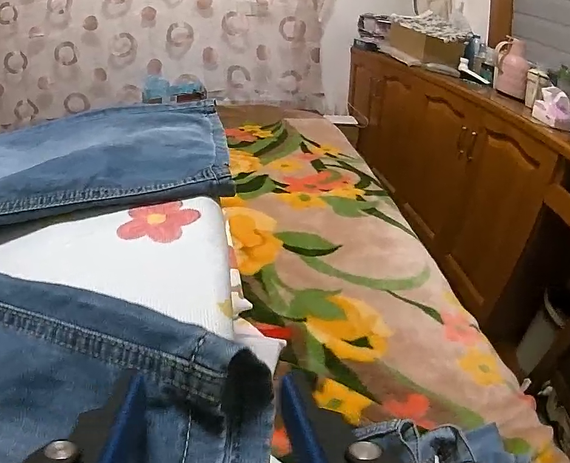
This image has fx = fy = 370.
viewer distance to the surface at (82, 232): 18.3 cm
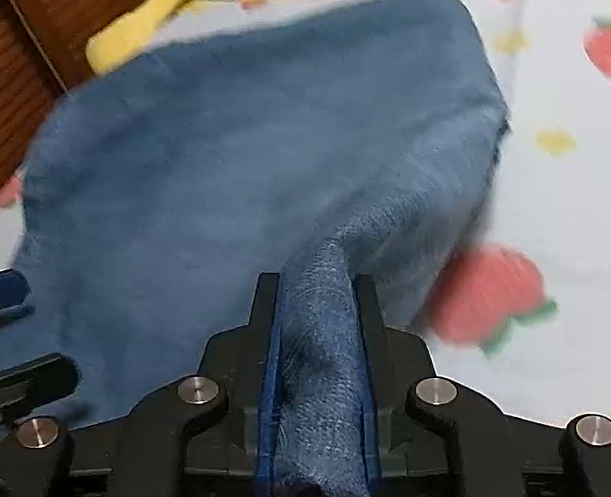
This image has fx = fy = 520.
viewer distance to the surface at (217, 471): 7.1 cm
